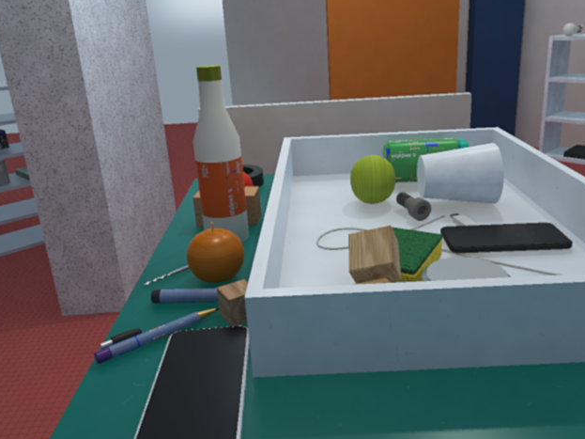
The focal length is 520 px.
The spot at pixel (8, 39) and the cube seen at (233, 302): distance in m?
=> Somewhere around 1.326 m.
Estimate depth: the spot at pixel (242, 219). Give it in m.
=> That's 0.707 m.
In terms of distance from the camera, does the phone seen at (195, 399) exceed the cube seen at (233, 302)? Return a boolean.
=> False
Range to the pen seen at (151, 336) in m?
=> 0.497 m or so.
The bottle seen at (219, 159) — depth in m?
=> It's about 0.663 m away.
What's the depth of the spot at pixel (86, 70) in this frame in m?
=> The spot at pixel (86, 70) sits about 1.529 m away.
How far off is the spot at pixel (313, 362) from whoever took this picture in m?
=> Around 0.435 m.
